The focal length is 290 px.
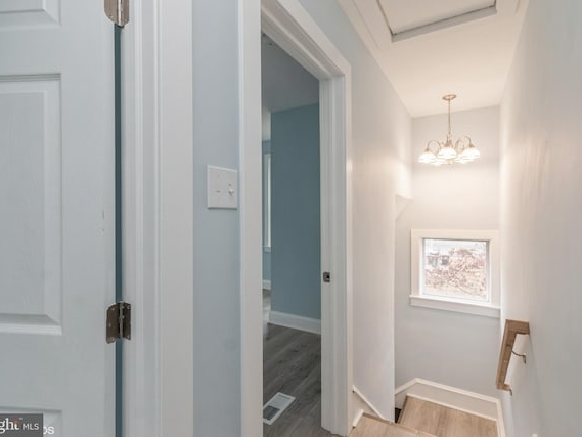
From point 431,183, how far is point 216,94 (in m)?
3.49

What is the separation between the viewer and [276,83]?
112 inches

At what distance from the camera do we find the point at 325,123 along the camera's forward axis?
1692mm

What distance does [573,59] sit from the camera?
903 mm

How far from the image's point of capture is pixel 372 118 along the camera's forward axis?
226 cm

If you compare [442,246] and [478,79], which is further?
[442,246]

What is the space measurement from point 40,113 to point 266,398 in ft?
6.56

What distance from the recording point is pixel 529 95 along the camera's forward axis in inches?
61.9

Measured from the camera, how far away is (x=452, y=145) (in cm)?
345

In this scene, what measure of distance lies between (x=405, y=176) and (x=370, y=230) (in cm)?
156

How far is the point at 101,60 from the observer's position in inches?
26.6

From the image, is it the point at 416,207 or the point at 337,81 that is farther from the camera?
the point at 416,207

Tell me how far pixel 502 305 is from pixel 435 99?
2.33m

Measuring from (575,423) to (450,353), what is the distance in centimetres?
307

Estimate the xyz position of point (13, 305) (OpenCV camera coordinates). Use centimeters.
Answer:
(-64, 20, 69)

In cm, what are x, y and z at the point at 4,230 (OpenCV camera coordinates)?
(-66, 3, 69)

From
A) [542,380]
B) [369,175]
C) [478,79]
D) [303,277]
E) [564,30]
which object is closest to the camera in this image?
[564,30]

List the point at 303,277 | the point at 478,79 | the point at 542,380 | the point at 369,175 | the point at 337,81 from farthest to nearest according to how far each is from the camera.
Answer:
1. the point at 303,277
2. the point at 478,79
3. the point at 369,175
4. the point at 337,81
5. the point at 542,380

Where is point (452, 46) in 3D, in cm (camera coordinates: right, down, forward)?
(123, -130, 213)

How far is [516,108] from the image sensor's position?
2.04 m

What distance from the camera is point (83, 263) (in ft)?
2.24

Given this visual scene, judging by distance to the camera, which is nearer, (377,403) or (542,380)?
(542,380)

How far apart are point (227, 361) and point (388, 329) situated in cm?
227
